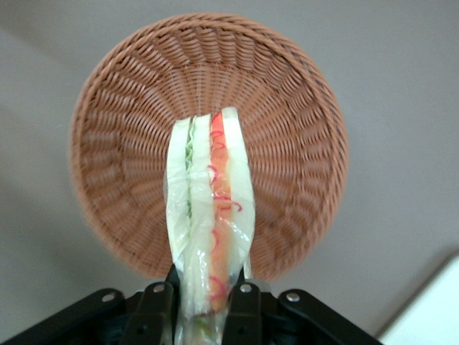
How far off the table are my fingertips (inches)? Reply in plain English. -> The tips are 7 inches up.
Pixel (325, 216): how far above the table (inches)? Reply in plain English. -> It's 2 inches up.
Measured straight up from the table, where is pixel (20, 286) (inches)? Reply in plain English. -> It's 0 inches up.
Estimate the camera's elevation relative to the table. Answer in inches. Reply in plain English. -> The camera is at 13 inches.
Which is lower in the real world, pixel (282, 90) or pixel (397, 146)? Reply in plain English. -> Pixel (397, 146) is lower.
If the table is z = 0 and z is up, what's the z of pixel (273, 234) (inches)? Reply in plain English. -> Its height is 1 inch.
